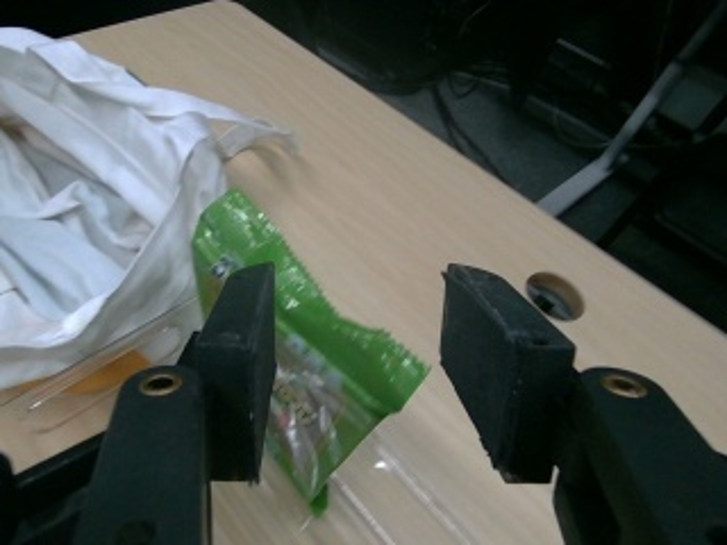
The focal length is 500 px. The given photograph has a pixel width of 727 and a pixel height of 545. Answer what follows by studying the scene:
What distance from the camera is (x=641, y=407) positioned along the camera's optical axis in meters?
0.064

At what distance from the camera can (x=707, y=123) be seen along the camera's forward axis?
83.6 centimetres

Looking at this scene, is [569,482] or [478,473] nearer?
[569,482]

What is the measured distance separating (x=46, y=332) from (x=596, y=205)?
150.7cm

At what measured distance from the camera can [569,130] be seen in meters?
1.699

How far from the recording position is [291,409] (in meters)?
0.217

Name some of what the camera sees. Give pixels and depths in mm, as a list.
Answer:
- white cloth bag [19,191]: 347 mm
- packet [314,366]: 183 mm
- tray [405,482]: 299 mm

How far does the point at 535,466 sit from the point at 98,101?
361mm

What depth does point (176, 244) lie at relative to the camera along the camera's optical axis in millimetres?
250

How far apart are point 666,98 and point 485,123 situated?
48.5cm

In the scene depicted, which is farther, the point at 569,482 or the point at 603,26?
the point at 603,26

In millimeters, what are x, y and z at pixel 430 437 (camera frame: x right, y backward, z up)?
(42, -321, -105)

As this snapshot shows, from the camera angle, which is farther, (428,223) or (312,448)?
(428,223)

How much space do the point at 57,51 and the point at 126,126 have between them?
63mm

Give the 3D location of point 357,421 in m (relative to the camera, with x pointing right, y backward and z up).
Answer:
(-0.003, -0.182, -0.055)

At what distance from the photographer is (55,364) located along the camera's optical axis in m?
0.220

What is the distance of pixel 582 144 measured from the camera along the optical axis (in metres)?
1.663

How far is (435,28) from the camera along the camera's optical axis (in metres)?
1.609
